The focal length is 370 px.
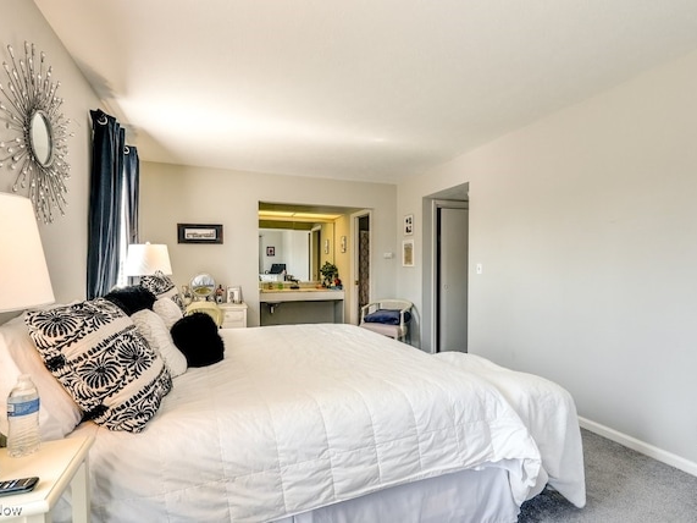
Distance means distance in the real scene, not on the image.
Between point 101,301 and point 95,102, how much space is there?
1.89m

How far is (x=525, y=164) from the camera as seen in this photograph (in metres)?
3.26

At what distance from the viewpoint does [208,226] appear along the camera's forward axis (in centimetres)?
453

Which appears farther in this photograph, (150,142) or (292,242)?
(292,242)

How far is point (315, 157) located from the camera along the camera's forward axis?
4.10 meters

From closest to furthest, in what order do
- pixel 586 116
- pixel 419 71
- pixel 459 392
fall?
pixel 459 392, pixel 419 71, pixel 586 116

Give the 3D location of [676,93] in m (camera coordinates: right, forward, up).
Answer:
(1.93, 2.21, 0.99)

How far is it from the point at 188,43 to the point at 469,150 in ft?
9.44

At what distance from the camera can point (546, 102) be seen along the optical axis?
2.76 meters

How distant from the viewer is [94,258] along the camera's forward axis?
2410mm

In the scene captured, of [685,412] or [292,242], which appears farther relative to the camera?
[292,242]

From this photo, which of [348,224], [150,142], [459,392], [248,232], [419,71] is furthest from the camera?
[348,224]

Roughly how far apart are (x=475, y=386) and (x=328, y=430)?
686 millimetres

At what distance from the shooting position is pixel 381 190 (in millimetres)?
5428

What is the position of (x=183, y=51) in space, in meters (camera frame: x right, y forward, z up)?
(-0.93, 2.08, 1.18)

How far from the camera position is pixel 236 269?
15.2 ft

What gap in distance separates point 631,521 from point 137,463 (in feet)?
6.97

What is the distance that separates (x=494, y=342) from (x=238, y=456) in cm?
295

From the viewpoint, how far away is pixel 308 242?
6.95 metres

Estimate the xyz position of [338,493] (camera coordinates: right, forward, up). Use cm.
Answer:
(-4, 134, -83)

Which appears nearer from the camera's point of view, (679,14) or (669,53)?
(679,14)

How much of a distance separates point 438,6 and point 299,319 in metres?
5.21

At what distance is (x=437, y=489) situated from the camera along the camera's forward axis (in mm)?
1551
